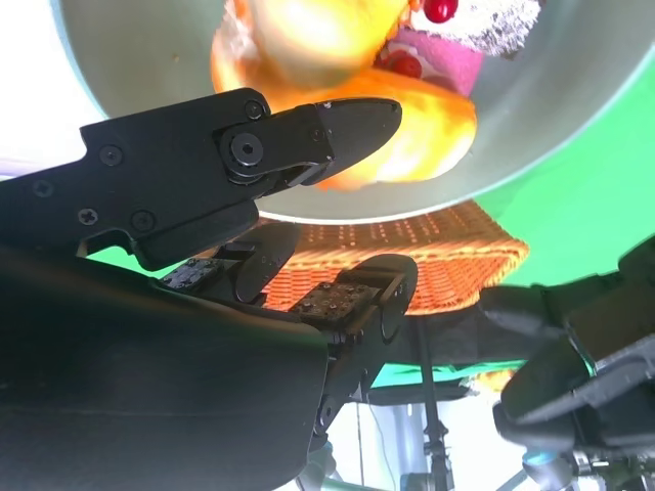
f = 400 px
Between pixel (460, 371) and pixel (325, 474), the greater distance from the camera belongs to pixel (325, 474).
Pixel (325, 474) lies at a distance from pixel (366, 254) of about 1344 mm.
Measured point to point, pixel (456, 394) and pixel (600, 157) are 1014 mm apart.
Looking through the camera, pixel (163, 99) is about 175 mm away.
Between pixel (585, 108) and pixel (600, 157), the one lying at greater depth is pixel (600, 157).
